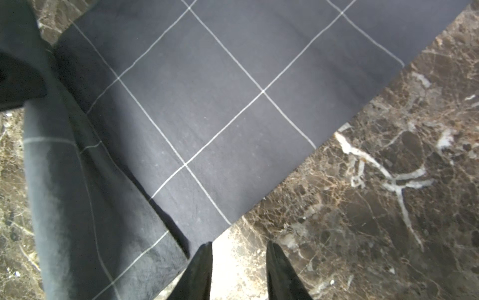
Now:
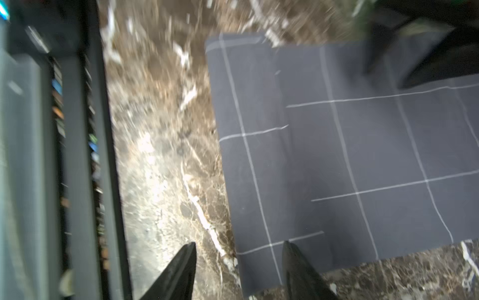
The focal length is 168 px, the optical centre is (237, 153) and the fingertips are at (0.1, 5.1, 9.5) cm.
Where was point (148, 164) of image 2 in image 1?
out of view
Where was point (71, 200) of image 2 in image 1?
out of view
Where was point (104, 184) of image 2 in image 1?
out of view
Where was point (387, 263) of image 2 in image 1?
[252, 216]
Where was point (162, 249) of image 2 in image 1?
out of view
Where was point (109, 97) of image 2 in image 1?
out of view
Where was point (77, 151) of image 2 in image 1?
out of view
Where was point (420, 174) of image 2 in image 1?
[255, 87]
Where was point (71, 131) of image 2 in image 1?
out of view
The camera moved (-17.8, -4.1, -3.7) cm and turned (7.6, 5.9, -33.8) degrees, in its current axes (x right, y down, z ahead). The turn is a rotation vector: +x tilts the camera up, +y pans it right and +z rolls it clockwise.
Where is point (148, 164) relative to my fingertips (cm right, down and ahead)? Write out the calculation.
Match in image 1: out of view, so can't triangulate
Depth ≈ 16.7 cm
Right of the camera = (x − centre x) × depth ÷ focal length = (148 − 237) × 16.7 ÷ 168 = -8.8 cm
Down from the camera = (y − centre y) × depth ÷ focal length = (164 − 153) × 16.7 ÷ 168 = 1.1 cm
From the fingertips = (right, down, depth) − fingertips = (-8.8, 1.1, 16.7) − (0.1, 5.1, 9.5) = (-8.9, -4.0, 7.2) cm
Between the fingers? no
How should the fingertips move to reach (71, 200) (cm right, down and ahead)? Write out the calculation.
Match in image 1: out of view, so can't triangulate
Depth ≈ 14.8 cm
Right of the camera ≈ -14.7 cm
Down from the camera ≈ 3.9 cm
From the fingertips = (right, down, depth) − fingertips = (-14.7, 3.9, 14.8) − (0.1, 5.1, 9.5) = (-14.8, -1.2, 5.3) cm
Between the fingers? no
